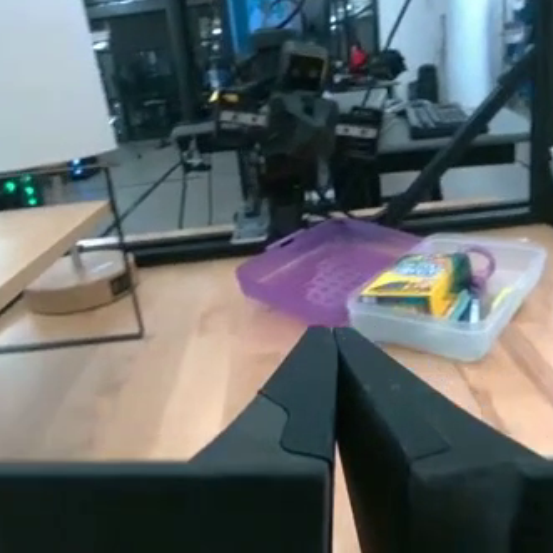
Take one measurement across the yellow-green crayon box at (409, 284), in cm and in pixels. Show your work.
True size ≈ 7.7 cm
Opposite edges: (370, 284), (453, 284)
Size in pixels = 453 - 370 = 83 px
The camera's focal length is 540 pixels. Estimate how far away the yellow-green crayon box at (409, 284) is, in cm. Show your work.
Depth = focal length · true size / size in pixels = 540 · 7.7 / 83 = 50.1 cm
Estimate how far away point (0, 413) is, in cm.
45.3
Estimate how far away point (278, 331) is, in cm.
53.7
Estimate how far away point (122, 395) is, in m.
0.46
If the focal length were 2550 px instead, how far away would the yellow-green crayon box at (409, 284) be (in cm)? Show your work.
Depth = focal length · true size / size in pixels = 2550 · 7.7 / 83 = 236.6 cm
